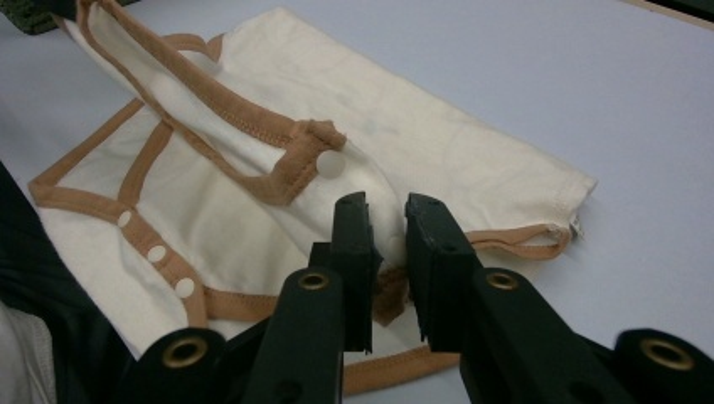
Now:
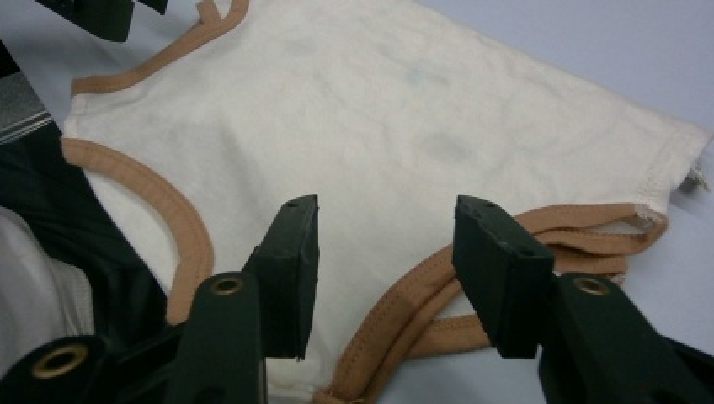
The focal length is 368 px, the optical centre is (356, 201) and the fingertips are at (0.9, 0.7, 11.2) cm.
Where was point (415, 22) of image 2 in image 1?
[370, 74]
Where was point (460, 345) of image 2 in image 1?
[385, 381]
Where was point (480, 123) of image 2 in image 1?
[426, 165]
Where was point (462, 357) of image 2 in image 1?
[384, 392]
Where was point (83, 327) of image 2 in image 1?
[43, 376]
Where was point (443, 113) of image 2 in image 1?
[395, 157]
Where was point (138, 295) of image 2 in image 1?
[98, 340]
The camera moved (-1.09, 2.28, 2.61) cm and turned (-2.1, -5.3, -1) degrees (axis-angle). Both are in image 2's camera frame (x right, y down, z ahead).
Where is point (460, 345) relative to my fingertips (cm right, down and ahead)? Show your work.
Same point in image 1: (385, 381)
Lens distortion: small
With the camera's turn undone = (385, 381) rotated by (2.1, 5.3, 1) degrees = (416, 367)
Shift in x = 416 - 460 = -44 px
Pixels from centre = 416 - 356 = 60 px
Depth = (focal length × move right - pixels from centre × move ahead) / shift = (368 × (-1.09) - 60 × 2.61) / (-44) = (-401.12 - 156.6) / (-44) = -557.72 / (-44) = 12.7 cm
Right of the camera = (x - centre x) × depth / focal length = (460 - 356) × 12.7 / 368 = 3.6 cm
Down from the camera = (y - centre y) × depth / focal length = (345 - 201) × 12.7 / 368 = 5.0 cm
From the fingertips = (right, down, depth) - fingertips = (3.6, 5.0, 12.7) - (0.9, 0.7, 11.2) = (2.7, 4.3, 1.5) cm
Between the fingers? no
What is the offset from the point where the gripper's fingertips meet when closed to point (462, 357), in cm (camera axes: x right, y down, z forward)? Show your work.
Same point in image 1: (384, 392)
Lens distortion: small
With the camera's turn undone = (384, 392) rotated by (2.1, 5.3, 1) degrees = (415, 378)
Shift in x = 415 - 462 = -47 px
Pixels from centre = 415 - 356 = 59 px
Depth = (focal length × move right - pixels from centre × move ahead) / shift = (368 × (-1.09) - 59 × 2.61) / (-47) = (-401.12 - 153.99) / (-47) = -555.11 / (-47) = 11.8 cm
Right of the camera = (x - centre x) × depth / focal length = (462 - 356) × 11.8 / 368 = 3.4 cm
Down from the camera = (y - centre y) × depth / focal length = (357 - 201) × 11.8 / 368 = 5.0 cm
From the fingertips = (right, down, depth) - fingertips = (3.4, 5.0, 11.8) - (0.9, 0.7, 11.2) = (2.5, 4.3, 0.6) cm
Between the fingers? no
